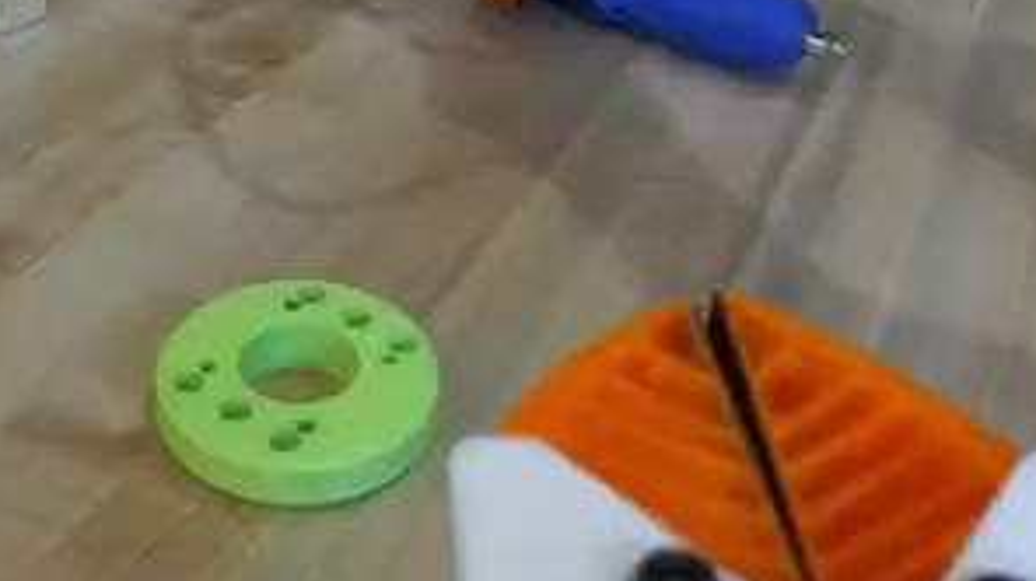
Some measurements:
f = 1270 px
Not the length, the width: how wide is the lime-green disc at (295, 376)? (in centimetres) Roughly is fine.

about 9 cm

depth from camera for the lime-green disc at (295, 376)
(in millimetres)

about 415 mm

